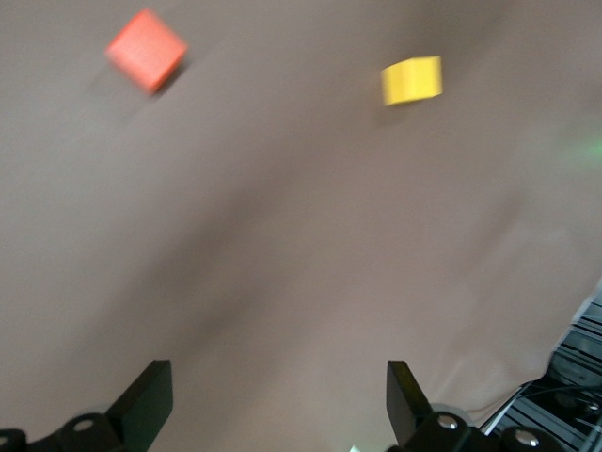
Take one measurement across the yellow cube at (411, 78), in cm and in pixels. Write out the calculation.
Physical span ≈ 5.5 cm
Opposite edges: (408, 58), (416, 101)
Span in pixels = sqrt((416 - 408)^2 + (101 - 58)^2) = 44 px
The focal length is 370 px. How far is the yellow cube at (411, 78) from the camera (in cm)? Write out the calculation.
Distance = focal length * physical span / span in pixels = 370 * 5.5 / 44 = 46.2 cm
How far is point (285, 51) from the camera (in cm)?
45.5
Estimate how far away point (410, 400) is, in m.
0.118
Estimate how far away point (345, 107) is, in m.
0.502
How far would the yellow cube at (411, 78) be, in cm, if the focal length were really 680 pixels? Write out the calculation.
Distance = focal length * physical span / span in pixels = 680 * 5.5 / 44 = 85.0 cm
